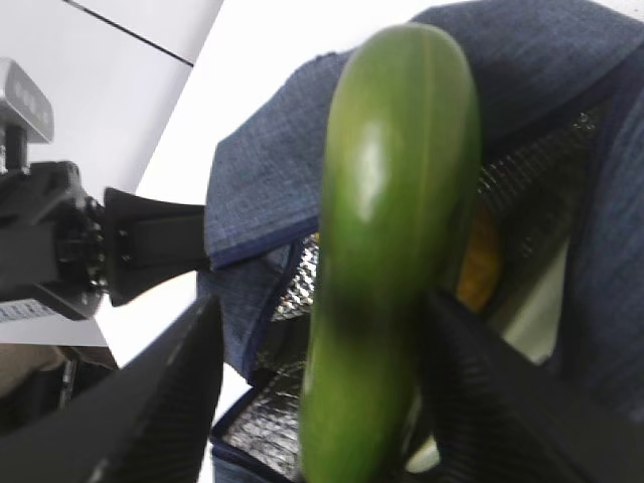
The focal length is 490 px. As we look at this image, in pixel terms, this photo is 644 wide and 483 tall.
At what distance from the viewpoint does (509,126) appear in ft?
0.46

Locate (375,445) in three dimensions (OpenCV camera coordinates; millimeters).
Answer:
(13, 55, 124)

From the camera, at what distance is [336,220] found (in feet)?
0.35

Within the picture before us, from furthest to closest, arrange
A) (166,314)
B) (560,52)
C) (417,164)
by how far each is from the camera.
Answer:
(166,314)
(560,52)
(417,164)

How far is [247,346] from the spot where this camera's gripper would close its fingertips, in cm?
13.1

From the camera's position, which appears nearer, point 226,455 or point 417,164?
point 417,164

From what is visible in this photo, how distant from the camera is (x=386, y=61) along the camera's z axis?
103mm

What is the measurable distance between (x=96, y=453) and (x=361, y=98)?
0.08 m

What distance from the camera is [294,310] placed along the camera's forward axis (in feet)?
0.83

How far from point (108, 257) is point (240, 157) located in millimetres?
86

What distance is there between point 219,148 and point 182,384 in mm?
134

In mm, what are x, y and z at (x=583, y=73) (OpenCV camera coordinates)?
(68, -39, 130)

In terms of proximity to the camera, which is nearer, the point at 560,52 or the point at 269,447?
the point at 560,52

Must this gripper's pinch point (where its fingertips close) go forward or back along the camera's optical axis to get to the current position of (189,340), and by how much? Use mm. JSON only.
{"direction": "back", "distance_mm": 28}

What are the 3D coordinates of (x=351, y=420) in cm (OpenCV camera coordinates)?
(0.7, 4.8, 12.1)

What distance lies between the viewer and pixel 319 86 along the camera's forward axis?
172mm

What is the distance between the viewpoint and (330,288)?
0.11 meters

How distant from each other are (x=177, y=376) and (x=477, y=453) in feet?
0.17

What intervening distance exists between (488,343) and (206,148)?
0.50 meters

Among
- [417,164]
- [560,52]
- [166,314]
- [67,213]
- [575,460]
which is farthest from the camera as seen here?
[166,314]

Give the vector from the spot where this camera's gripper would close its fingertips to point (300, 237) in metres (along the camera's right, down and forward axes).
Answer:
(-0.008, -0.020, 0.065)

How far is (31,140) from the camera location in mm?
278

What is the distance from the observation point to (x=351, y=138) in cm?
10.1

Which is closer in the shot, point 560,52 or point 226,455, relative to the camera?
point 560,52

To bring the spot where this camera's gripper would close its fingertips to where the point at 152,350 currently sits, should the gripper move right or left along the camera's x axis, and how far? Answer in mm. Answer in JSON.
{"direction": "left", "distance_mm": 30}

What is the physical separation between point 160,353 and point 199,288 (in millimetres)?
170

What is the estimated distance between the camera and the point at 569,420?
69 mm
